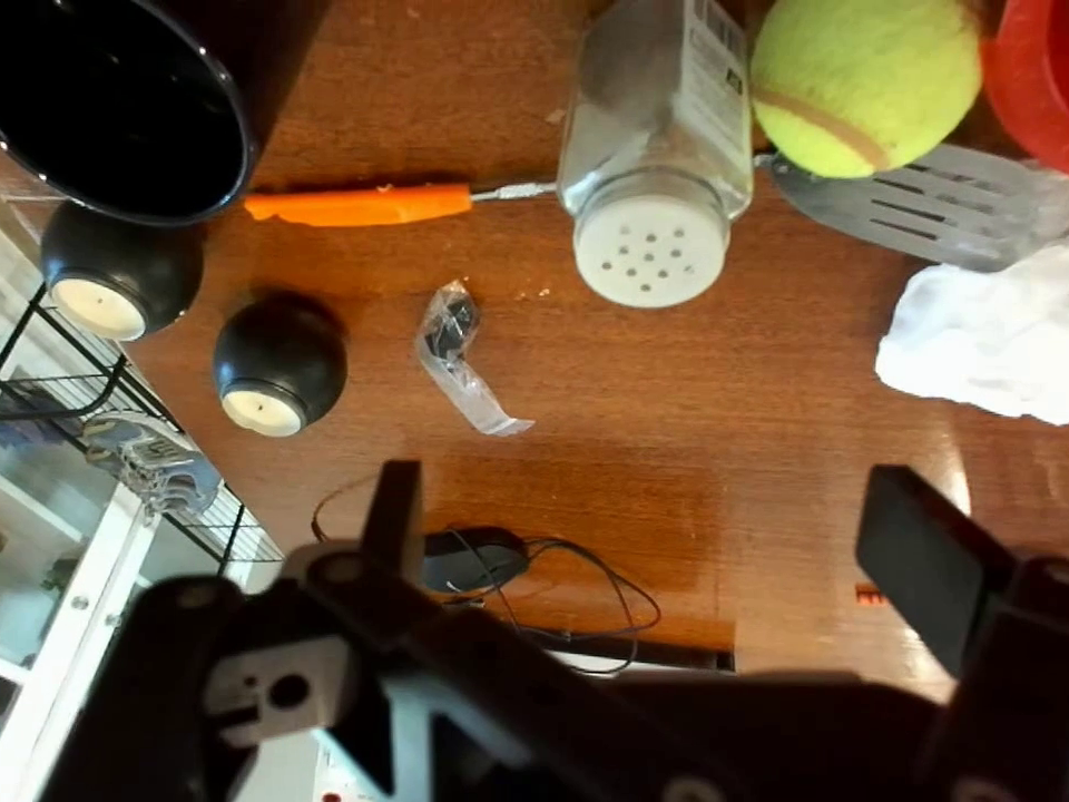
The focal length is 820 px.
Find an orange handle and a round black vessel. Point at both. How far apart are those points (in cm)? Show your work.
Orange handle: pixel (378, 207), depth ≈ 34.3 cm
Round black vessel: pixel (287, 346), depth ≈ 40.1 cm
Offset in the image plane ≈ 7.5 cm
Depth offset = 40.1 - 34.3 = 5.8 cm
Straight-line distance = √(offset in the image plane² + depth offset²) = √(7.5² + 5.8²) = 9.5 cm
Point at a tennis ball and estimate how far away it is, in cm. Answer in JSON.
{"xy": [863, 78], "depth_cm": 21.6}
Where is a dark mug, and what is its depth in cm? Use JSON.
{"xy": [100, 111], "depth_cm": 24.5}
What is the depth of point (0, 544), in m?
1.899
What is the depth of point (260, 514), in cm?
66.5
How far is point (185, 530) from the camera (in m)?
2.028
